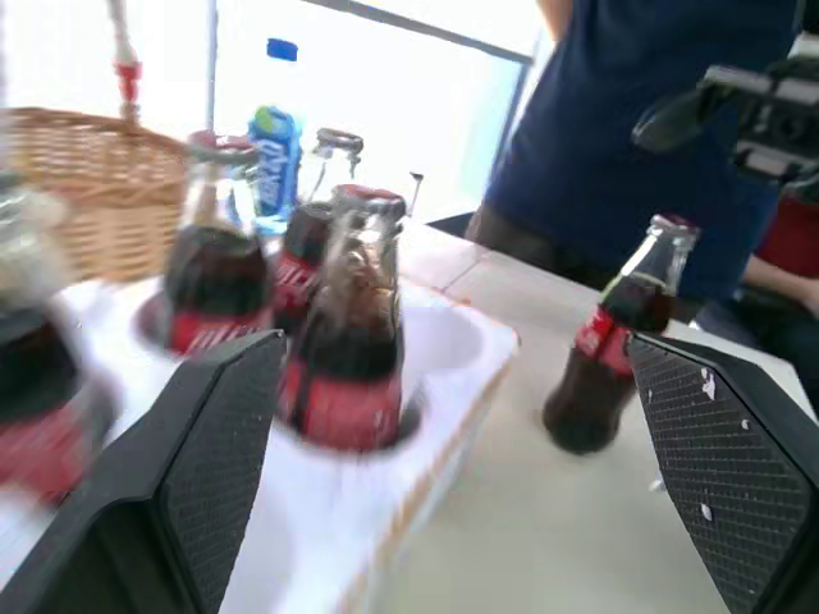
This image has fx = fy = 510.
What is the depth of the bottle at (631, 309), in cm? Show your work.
Real size ~ 17.5 cm
Opposite edges: (566, 449), (674, 218)
Apparent size = sqrt((674 - 566)**2 + (449 - 218)**2) = 255 px
Distance = focal length * real size / apparent size = 510 * 17.5 / 255 = 35.0 cm
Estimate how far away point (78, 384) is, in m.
0.17
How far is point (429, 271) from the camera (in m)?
0.63
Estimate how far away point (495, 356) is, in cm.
26.8
